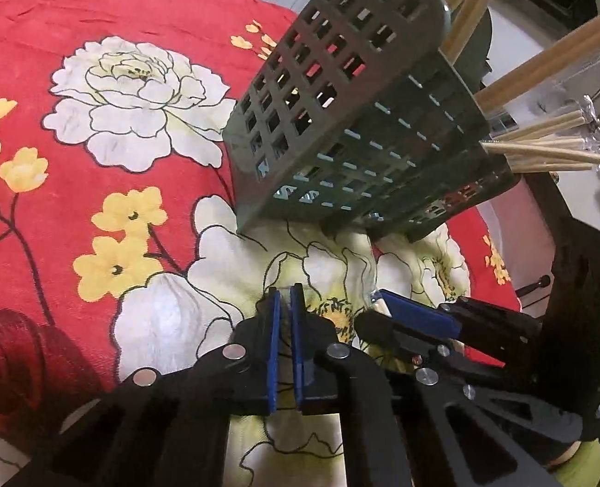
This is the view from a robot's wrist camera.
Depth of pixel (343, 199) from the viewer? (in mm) Approx. 137 mm.
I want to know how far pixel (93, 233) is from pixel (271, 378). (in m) Approx. 0.077 m.
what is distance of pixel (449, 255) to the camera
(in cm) Approx. 26.1 cm.
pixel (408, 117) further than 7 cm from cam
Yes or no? Yes.
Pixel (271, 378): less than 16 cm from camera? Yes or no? Yes.
